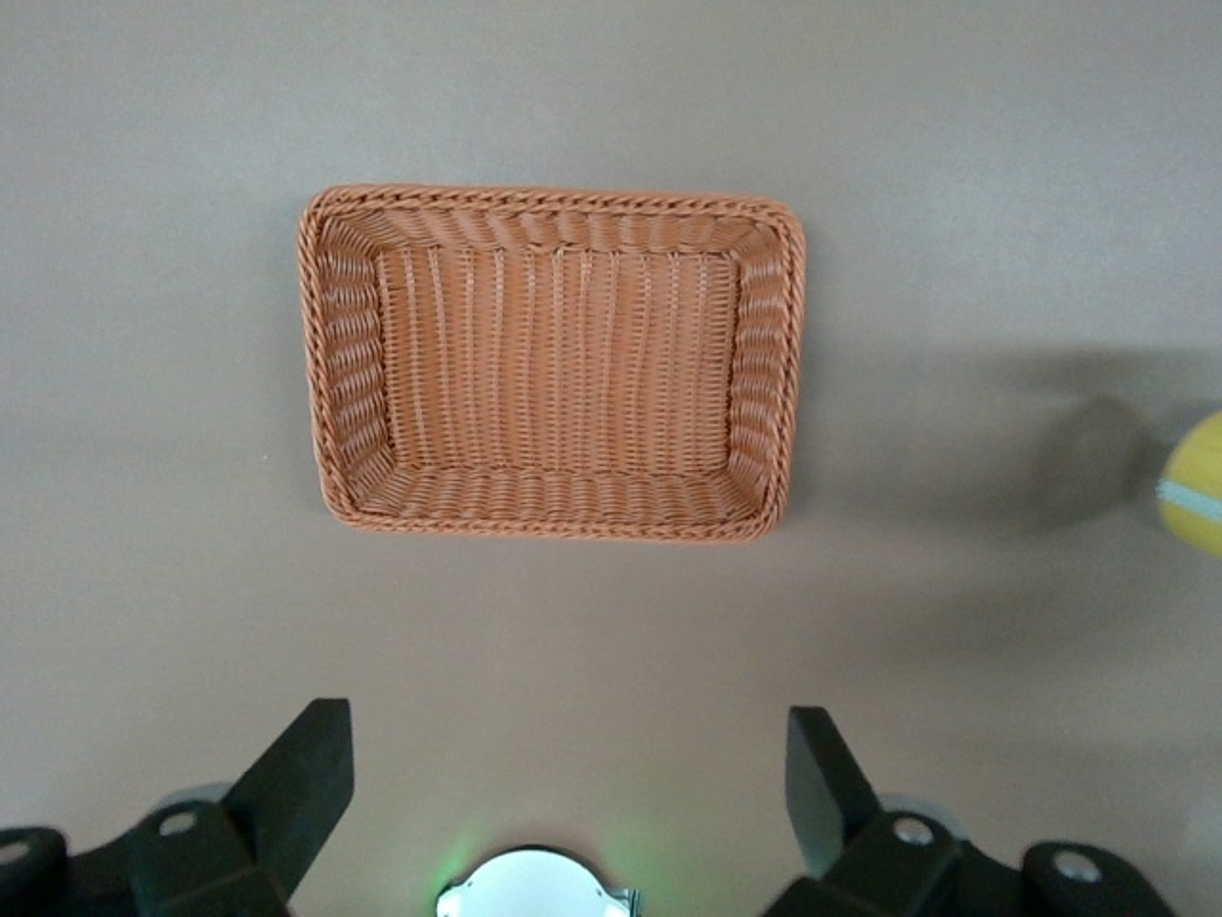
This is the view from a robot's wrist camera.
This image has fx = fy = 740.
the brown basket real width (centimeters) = 24.2
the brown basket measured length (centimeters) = 34.4
